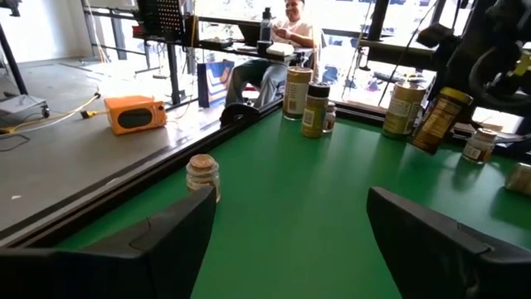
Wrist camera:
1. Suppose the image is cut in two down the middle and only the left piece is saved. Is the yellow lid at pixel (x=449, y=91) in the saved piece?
no
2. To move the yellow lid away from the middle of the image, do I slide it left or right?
right
